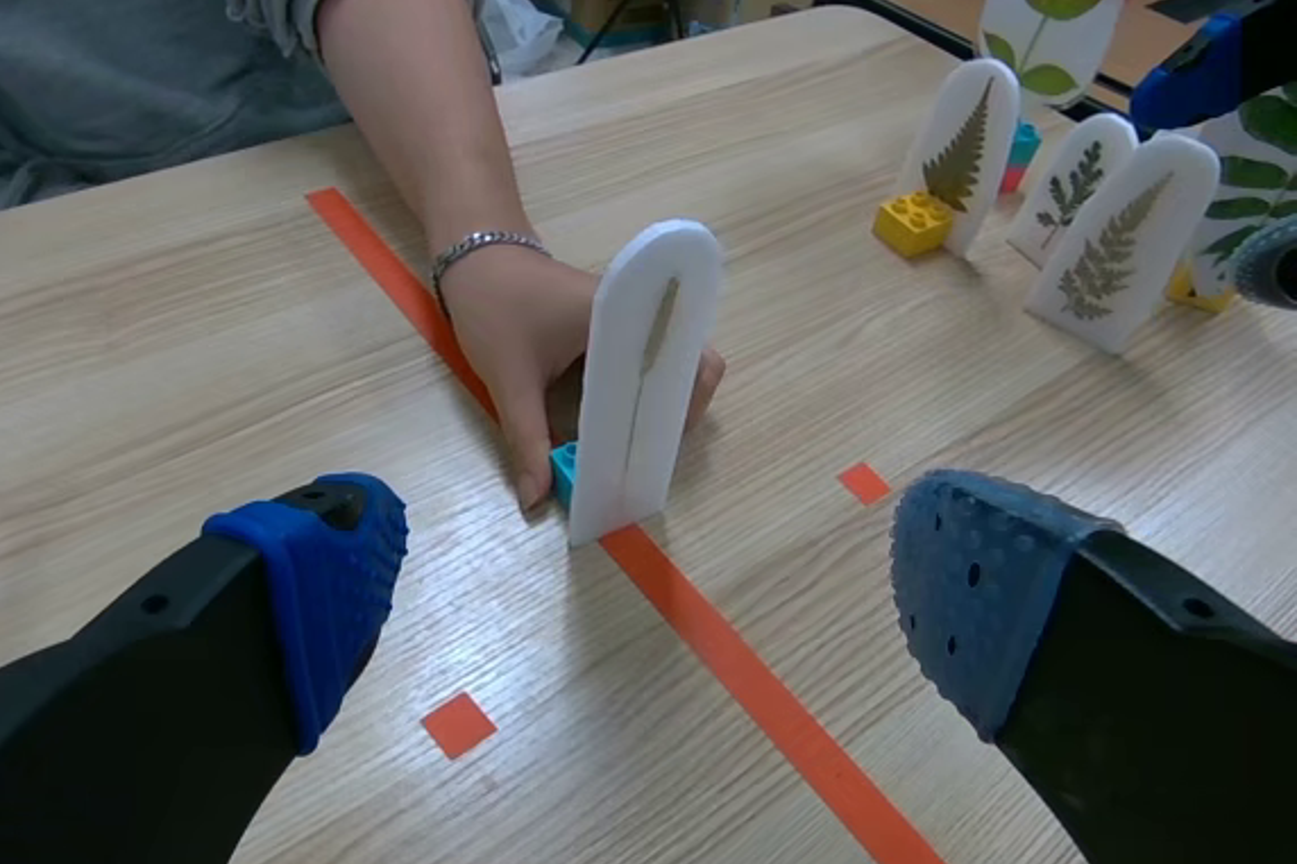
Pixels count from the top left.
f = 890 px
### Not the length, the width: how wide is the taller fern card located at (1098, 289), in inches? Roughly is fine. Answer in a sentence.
The taller fern card located at (1098, 289) is approximately 2 inches in width.

